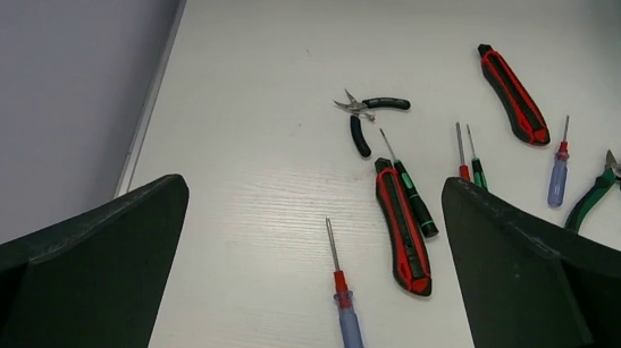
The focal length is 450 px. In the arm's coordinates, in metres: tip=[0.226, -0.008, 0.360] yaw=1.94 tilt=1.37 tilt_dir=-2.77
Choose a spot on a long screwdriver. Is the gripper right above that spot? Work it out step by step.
Long screwdriver: pixel (475, 164)
Where the gripper would land: (327, 311)
Error right in the image ≈ 0.176 m
Error up in the image ≈ 0.164 m
Image right, in the arm's axes = (cos(yaw), sin(yaw)) = (cos(1.94), sin(1.94)) = (-0.361, 0.933)
Image up, in the arm's axes = (-sin(yaw), cos(yaw)) = (-0.933, -0.361)
Move = error right * image right + error up * image up = 0.176 * (-0.361, 0.933) + 0.164 * (-0.933, -0.361) = (-0.217, 0.105) m
Target = tip + move = (0.226, -0.008) + (-0.217, 0.105) = (0.009, 0.097) m
Distance to move = sqrt((-0.217)^2 + 0.105^2) = 0.241 m
Lined up (within 0.02 m)? 0.241 >= 0.02, so no
